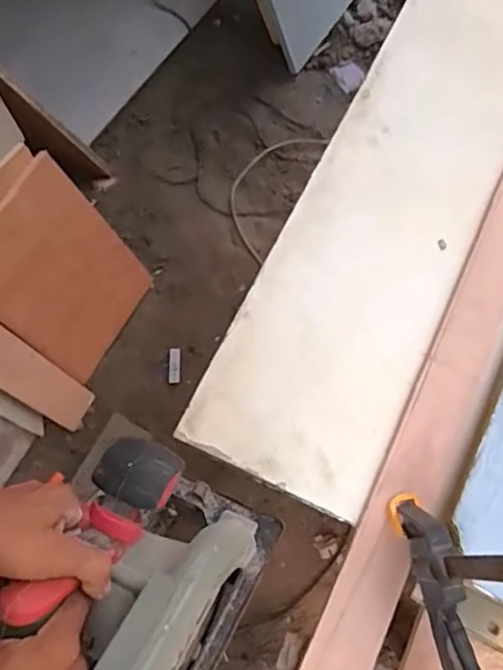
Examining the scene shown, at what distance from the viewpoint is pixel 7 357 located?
45.88 inches

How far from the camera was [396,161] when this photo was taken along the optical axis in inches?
31.59

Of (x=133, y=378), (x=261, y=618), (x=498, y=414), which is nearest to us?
(x=498, y=414)

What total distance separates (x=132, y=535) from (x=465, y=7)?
847 millimetres

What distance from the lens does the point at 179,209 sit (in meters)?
1.482

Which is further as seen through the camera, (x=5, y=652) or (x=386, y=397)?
(x=386, y=397)

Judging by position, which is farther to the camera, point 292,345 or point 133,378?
point 133,378

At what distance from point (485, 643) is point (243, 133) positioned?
1.308 m

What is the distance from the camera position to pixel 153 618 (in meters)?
0.398

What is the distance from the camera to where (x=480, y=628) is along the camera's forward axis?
590mm

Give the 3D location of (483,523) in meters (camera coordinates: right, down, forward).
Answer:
(0.228, 0.186, 0.568)

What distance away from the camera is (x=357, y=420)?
660mm

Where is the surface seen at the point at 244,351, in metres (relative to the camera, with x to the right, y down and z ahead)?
(-0.008, 0.021, 0.706)

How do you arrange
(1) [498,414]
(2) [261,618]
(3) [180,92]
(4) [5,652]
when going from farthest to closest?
(3) [180,92] > (2) [261,618] > (1) [498,414] > (4) [5,652]

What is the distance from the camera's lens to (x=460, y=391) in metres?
0.653

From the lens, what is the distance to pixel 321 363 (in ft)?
2.283

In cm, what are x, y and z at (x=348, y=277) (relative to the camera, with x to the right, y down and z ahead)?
(12.0, -6.9, 73.8)

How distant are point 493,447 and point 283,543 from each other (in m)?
0.704

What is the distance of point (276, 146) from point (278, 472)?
108.3 cm

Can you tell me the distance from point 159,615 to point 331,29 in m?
1.608

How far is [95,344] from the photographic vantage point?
51.13 inches

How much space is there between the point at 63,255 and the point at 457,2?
0.812m

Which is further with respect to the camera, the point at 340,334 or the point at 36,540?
the point at 340,334
